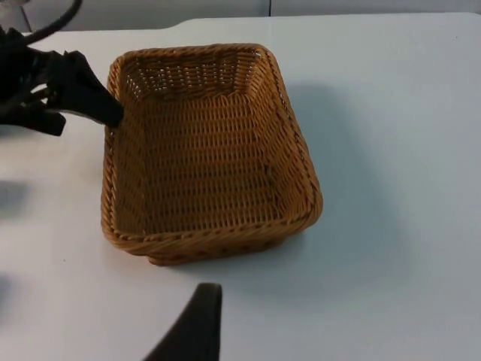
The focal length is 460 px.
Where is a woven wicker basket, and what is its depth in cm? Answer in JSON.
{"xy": [209, 176], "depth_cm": 50.2}
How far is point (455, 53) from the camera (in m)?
0.661
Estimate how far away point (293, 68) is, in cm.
64.3
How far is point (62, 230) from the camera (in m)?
0.465
